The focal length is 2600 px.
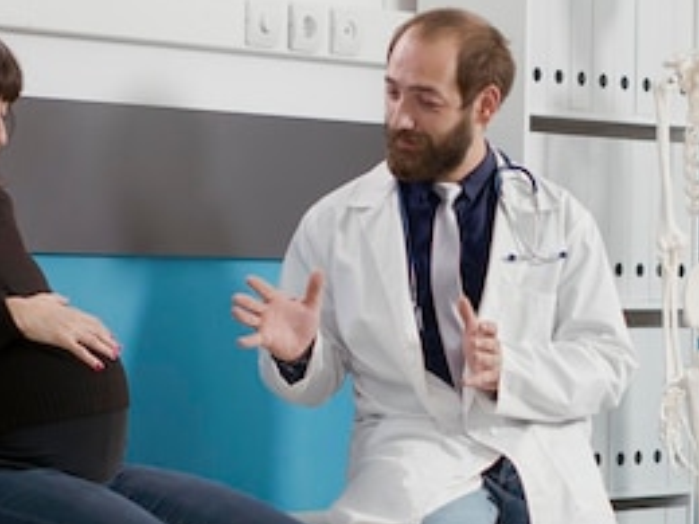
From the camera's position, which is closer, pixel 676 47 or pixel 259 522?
pixel 259 522

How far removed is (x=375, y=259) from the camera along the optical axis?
4.59 m

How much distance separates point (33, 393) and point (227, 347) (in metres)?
0.84

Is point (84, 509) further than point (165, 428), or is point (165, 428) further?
point (165, 428)

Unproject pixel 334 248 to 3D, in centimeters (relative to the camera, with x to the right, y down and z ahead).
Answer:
(-3, -2, 464)

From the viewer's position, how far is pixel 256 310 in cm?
443

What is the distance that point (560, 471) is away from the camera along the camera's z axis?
4559mm

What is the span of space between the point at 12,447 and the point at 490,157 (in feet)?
3.67

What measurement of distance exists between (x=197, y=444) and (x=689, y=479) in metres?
1.21

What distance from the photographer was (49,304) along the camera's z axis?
161 inches

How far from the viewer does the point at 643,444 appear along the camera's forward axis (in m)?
5.39

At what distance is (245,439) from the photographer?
493cm

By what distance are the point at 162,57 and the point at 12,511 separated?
1.09 m

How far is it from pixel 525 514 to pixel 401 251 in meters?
0.51

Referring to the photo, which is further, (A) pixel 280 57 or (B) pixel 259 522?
(A) pixel 280 57

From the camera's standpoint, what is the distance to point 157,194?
186 inches

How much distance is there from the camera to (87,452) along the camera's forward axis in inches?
165

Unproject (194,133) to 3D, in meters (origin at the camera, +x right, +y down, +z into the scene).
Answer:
(-0.29, -0.24, 4.81)

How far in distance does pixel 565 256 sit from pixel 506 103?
1.79 ft

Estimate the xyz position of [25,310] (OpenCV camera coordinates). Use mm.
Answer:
(-500, 75, 4018)

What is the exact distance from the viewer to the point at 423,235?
183 inches
